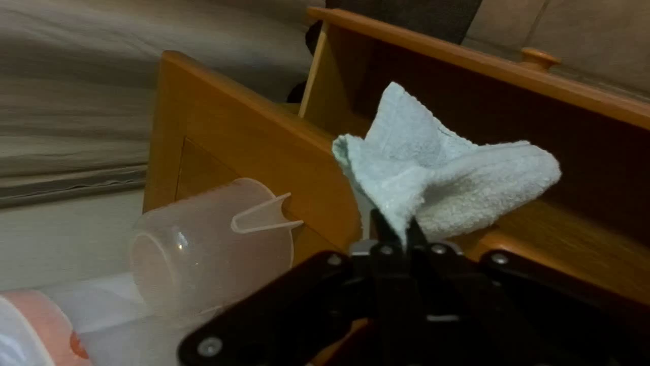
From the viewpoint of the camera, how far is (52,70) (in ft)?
2.547

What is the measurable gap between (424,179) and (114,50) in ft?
3.000

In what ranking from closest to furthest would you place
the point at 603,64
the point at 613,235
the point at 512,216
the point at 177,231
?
the point at 177,231 < the point at 613,235 < the point at 512,216 < the point at 603,64

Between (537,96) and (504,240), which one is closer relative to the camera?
(504,240)

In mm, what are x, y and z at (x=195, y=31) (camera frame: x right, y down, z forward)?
(-341, -400, 968)

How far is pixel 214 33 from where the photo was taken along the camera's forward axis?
1014 millimetres

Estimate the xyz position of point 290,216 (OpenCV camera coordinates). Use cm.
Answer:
(-3.8, 3.2, 38.6)

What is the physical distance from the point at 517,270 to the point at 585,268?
427 millimetres

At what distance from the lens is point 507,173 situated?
0.543ft

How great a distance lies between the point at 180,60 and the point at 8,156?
598mm

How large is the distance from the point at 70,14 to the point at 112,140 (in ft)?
1.003

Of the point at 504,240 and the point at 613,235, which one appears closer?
the point at 504,240

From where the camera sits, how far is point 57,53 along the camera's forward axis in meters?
0.767

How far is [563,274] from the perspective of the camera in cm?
11.2

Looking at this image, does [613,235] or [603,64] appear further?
[603,64]

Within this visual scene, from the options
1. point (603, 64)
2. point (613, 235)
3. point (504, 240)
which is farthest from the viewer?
point (603, 64)

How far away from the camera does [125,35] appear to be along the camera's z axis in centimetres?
84.5

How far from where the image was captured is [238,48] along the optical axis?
3.586ft

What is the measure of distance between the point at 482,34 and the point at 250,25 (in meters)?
0.664

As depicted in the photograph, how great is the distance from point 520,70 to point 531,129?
0.136 metres

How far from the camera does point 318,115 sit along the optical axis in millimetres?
553

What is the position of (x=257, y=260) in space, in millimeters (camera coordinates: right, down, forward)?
(-69, 73, 365)

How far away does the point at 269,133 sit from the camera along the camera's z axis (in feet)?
1.268
